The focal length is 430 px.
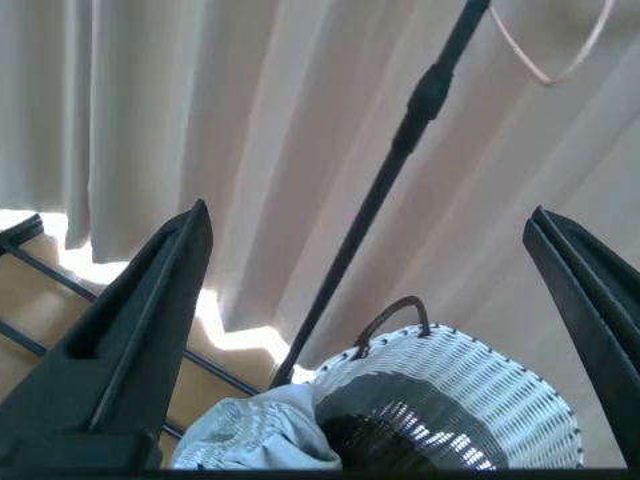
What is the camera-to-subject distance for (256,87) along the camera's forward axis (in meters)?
0.700

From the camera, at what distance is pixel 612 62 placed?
496 millimetres

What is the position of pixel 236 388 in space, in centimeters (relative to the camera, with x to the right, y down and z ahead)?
(-18.4, 33.3, 98.3)

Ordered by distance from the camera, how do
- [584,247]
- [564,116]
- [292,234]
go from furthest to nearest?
[292,234]
[564,116]
[584,247]

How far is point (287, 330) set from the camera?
3.329 feet

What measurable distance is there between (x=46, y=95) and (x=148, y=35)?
0.325 meters

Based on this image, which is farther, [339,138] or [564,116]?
[339,138]

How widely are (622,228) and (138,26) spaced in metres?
0.803

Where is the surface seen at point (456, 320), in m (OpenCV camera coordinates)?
(0.256, 0.150, 0.796)

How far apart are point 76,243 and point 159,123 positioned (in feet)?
1.445

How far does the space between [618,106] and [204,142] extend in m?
0.639

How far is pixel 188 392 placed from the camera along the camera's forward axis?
0.940 meters

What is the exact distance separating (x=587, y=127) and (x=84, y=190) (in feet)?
3.150

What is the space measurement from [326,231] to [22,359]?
660 millimetres

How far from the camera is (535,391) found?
0.700 m

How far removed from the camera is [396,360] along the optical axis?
0.738 meters

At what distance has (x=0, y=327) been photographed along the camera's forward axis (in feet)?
2.999

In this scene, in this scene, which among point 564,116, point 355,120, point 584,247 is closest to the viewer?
point 584,247

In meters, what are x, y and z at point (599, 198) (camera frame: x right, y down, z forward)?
(0.389, -0.058, 0.582)

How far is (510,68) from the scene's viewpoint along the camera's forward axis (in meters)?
0.542

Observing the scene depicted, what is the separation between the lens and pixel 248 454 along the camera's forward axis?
43.1 centimetres

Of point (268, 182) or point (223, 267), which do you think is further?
point (223, 267)

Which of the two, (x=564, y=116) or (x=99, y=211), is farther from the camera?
(x=99, y=211)
